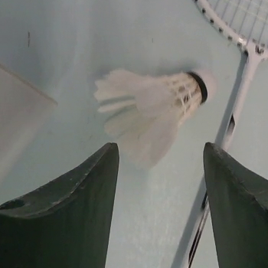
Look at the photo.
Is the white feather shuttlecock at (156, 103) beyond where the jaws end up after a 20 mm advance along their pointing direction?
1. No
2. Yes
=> 2
